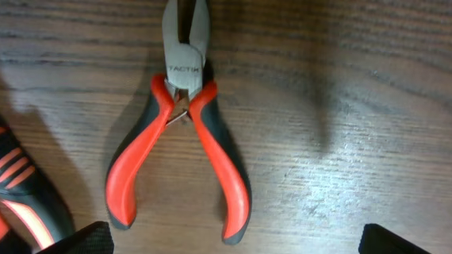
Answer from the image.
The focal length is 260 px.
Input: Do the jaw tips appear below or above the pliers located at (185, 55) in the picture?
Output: In the picture, the jaw tips are below the pliers located at (185, 55).
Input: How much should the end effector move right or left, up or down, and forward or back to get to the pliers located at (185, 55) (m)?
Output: It's 0.016 m left, 0.062 m up and 0.017 m forward.
